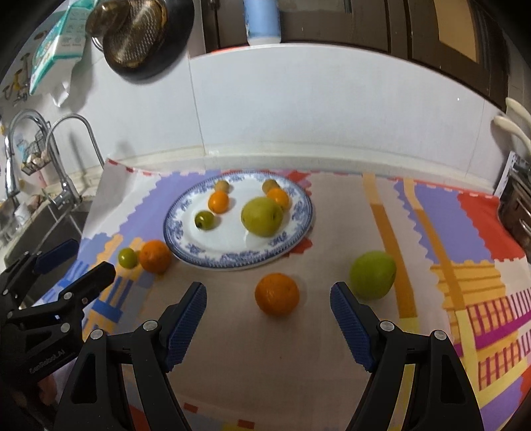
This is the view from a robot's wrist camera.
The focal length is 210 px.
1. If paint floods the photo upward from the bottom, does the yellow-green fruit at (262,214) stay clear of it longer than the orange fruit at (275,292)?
yes
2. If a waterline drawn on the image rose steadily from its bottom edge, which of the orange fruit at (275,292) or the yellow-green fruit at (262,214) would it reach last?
the yellow-green fruit
